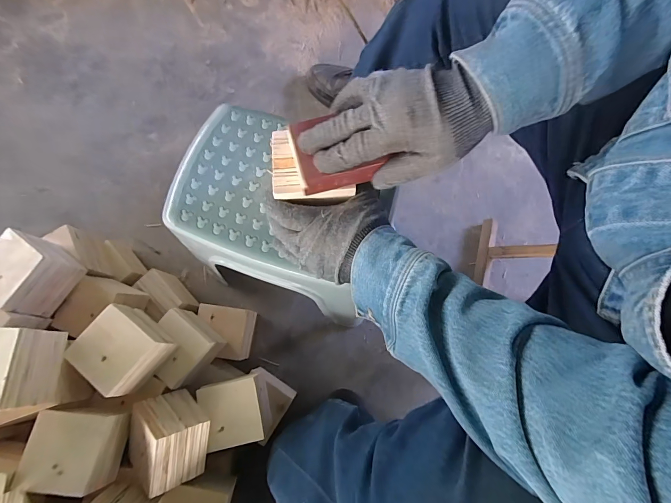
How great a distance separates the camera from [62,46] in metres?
0.91

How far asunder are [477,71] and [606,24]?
9.4 centimetres

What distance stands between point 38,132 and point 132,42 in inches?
12.92

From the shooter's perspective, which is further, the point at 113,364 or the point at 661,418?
the point at 113,364

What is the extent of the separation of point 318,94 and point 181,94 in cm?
34.5

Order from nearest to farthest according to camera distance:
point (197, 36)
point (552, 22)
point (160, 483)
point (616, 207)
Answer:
point (616, 207) → point (552, 22) → point (160, 483) → point (197, 36)

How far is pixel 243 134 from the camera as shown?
0.50m

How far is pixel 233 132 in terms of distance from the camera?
49.7 centimetres

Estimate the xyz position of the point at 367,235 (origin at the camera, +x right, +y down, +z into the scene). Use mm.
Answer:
(34, -17, 370)

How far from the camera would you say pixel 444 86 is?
30.0 cm

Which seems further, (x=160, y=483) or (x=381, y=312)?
(x=160, y=483)

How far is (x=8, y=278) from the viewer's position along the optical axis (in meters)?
0.50

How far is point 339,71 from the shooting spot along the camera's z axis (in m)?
0.81

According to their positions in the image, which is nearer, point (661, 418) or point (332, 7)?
point (661, 418)

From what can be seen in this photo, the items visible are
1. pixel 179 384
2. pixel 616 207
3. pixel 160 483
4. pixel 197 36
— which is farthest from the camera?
pixel 197 36

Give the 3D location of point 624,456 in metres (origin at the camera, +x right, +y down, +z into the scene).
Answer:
(0.138, 0.097, 0.163)

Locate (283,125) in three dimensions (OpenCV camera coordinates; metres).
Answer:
(-0.075, -0.182, 0.497)

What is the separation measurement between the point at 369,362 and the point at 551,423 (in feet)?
1.71

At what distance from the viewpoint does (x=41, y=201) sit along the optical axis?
78.2 centimetres

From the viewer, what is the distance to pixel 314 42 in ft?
2.95

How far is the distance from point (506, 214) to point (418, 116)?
22.74 inches

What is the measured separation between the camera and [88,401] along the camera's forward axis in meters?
0.53

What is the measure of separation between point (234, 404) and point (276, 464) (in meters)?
0.11
